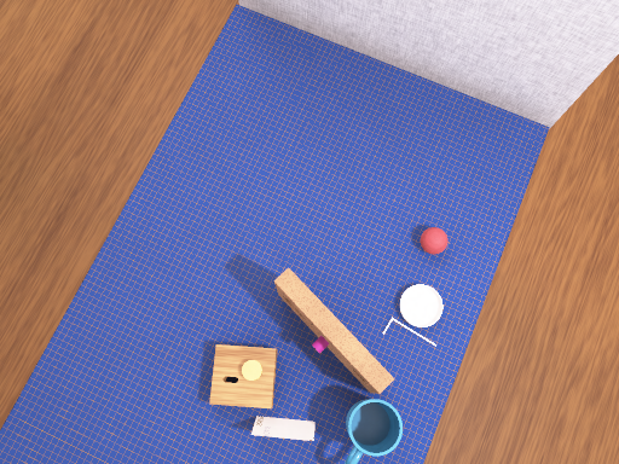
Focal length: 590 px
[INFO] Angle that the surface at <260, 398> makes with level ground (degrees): 0
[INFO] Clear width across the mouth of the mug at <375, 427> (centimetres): 6.5
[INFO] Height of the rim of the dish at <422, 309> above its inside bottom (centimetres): 1.2
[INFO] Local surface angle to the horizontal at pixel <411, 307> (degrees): 0
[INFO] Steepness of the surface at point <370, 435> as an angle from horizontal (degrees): 0
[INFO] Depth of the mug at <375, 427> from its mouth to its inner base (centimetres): 8.9
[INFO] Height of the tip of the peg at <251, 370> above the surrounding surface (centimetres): 1.0
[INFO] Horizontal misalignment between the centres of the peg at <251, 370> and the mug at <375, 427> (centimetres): 18.9
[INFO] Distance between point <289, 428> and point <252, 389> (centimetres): 7.7
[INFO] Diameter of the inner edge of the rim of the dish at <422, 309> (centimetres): 6.4
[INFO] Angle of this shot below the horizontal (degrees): 75
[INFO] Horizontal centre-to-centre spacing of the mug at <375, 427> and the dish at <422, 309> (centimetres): 19.4
